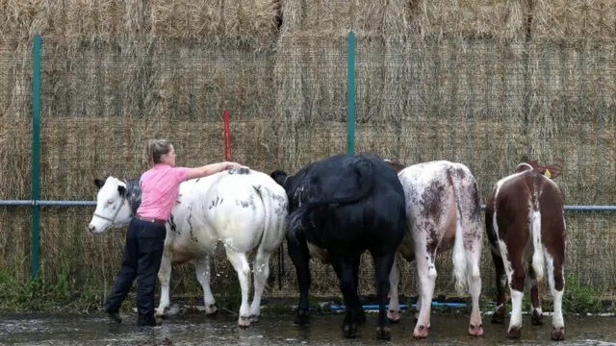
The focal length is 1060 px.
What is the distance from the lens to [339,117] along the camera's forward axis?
509 inches

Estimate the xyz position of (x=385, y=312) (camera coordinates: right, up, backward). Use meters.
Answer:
(0.75, -1.36, -10.30)

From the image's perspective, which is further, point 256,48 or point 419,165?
point 256,48

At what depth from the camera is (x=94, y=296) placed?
1235 cm

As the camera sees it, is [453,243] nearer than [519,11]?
Yes

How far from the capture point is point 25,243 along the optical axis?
1273 centimetres

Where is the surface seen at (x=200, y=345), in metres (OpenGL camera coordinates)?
(-1.01, -1.62, -10.00)

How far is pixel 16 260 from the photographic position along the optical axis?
12.6 m

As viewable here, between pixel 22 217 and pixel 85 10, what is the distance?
104 inches

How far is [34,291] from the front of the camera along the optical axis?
1234 cm

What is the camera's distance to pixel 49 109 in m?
12.9

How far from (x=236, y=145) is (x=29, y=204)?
255 cm

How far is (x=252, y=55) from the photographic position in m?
13.0

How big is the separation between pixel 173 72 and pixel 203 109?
58 centimetres

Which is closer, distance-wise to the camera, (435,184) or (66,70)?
(435,184)

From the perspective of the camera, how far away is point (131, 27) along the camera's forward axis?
13.0m

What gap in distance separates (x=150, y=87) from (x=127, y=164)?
98 centimetres

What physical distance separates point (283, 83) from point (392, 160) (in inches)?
65.0

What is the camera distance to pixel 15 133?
1276 cm

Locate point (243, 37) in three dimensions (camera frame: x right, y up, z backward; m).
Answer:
(-0.79, 1.65, -12.99)

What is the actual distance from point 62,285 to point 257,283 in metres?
2.63
